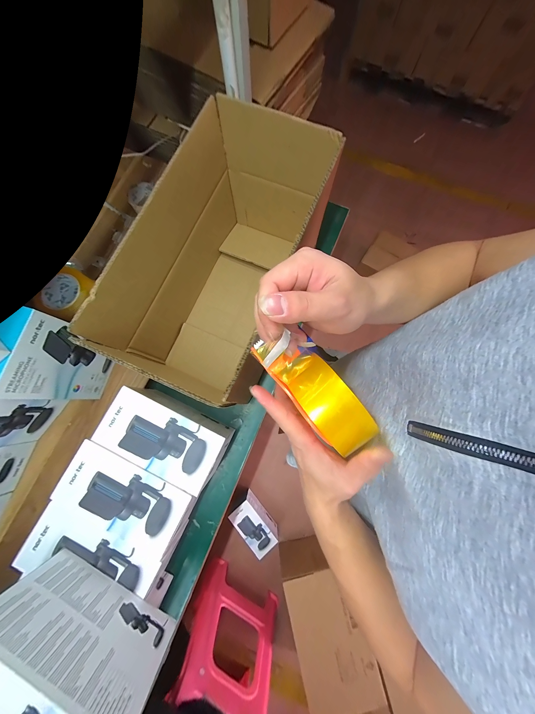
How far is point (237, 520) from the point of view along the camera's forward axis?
107.3 cm

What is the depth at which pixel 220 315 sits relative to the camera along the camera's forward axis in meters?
0.625

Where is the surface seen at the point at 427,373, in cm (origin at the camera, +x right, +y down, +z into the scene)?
(15.1, 1.5, 21.5)

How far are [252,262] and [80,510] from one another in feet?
2.140

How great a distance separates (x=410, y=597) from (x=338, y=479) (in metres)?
0.102

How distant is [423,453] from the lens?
200mm

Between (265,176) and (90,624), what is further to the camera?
(265,176)

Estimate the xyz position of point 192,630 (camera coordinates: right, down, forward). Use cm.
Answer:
(-28.2, 103.5, 86.1)

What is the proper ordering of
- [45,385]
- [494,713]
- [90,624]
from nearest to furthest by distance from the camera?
1. [494,713]
2. [90,624]
3. [45,385]

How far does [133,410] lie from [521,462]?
0.520m

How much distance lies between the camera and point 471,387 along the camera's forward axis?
0.575 feet

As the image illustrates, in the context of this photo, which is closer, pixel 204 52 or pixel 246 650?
pixel 204 52

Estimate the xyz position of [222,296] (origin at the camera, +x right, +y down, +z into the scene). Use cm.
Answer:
(-12.6, -16.8, 63.8)

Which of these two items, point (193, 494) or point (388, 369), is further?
point (193, 494)

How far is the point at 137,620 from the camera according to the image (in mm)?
353

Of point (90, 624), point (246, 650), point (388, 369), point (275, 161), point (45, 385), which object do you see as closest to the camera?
point (388, 369)

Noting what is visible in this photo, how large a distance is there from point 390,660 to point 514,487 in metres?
0.250

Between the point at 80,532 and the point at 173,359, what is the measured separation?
1.215 ft

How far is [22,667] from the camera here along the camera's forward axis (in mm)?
253

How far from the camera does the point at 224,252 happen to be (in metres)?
0.644

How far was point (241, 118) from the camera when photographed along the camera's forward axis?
1.390ft

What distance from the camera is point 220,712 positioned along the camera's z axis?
2.323ft

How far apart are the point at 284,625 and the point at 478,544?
1.630 meters
